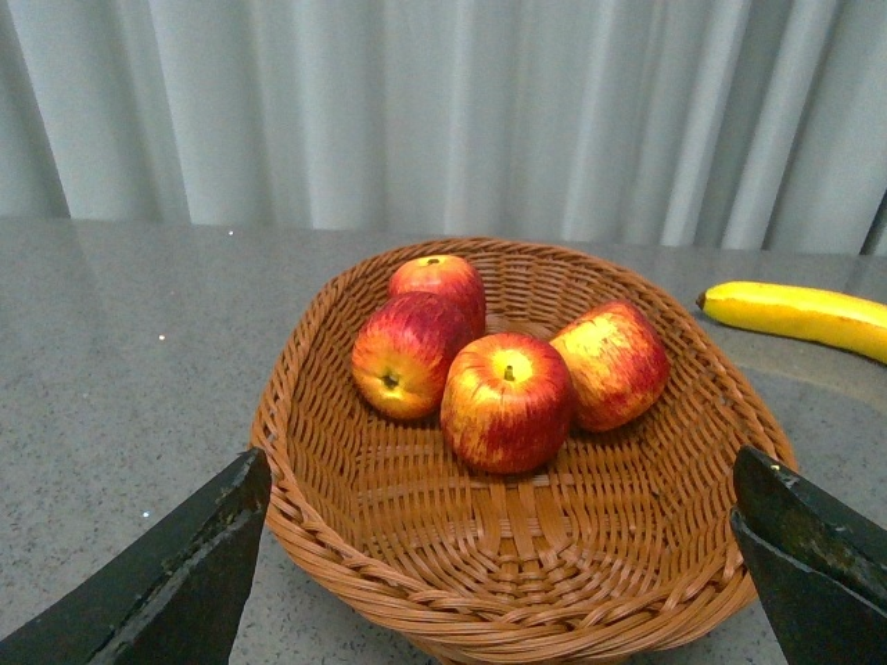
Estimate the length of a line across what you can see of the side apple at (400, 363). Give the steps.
True size ≈ 7.5 cm
Endpoints: (378, 411), (434, 293)
Size in the image = √((434 − 378)² + (411 − 293)²) = 131 px
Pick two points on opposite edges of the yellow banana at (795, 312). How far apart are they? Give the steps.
True size ≈ 4.3 cm
Endpoints: (790, 337), (802, 287)
Size in the image = √((802 − 790)² + (337 − 287)²) = 51 px
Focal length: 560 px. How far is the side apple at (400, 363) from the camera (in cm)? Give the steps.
Depth = focal length × true size / size in the image = 560 × 7.5 / 131 = 32.1 cm
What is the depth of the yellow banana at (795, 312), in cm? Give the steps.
Depth = focal length × true size / size in the image = 560 × 4.3 / 51 = 47.2 cm
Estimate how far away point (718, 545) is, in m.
0.217
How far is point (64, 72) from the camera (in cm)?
58.6
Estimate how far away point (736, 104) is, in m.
0.598
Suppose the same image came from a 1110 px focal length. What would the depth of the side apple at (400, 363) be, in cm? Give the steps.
Depth = focal length × true size / size in the image = 1110 × 7.5 / 131 = 63.5 cm
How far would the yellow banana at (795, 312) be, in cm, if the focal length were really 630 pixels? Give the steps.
Depth = focal length × true size / size in the image = 630 × 4.3 / 51 = 53.1 cm
